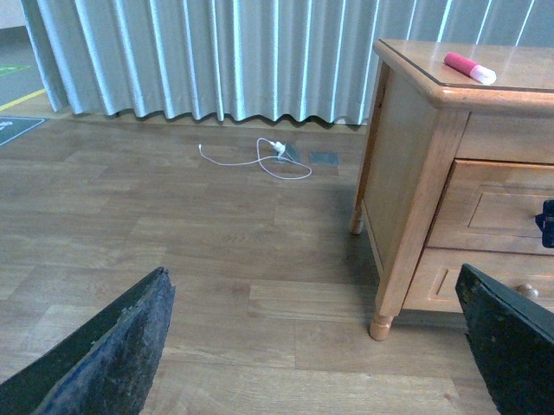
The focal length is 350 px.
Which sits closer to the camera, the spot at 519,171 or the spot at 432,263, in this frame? The spot at 519,171
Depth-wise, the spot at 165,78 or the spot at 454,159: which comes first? The spot at 454,159
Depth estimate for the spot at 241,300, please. 31.0 in
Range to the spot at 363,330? 28.6 in
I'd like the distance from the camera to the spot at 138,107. 63.2 in
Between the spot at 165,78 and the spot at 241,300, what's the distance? 45.9 in
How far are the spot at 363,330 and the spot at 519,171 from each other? 17.0 in
